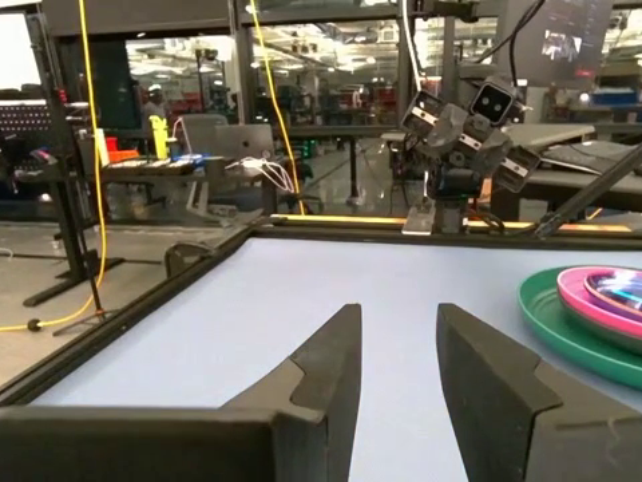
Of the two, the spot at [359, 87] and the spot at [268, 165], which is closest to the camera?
spot at [268, 165]
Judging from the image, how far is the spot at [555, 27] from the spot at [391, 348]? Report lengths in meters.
1.03
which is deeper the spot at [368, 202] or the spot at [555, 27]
spot at [368, 202]
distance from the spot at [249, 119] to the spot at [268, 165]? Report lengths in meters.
1.26
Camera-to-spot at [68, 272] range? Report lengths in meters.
3.08
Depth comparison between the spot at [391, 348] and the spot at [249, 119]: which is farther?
spot at [249, 119]
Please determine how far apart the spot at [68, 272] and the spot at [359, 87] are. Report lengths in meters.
2.52
